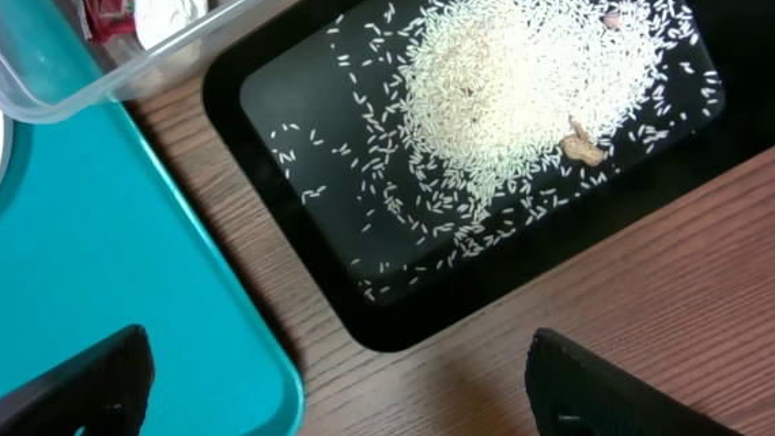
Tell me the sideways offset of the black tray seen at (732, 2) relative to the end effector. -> 20.6 cm right
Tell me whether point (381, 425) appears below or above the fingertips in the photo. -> below
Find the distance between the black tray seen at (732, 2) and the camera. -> 23.0 cm
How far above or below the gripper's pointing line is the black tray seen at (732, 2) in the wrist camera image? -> 6.5 cm up
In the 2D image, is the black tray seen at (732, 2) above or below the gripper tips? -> above
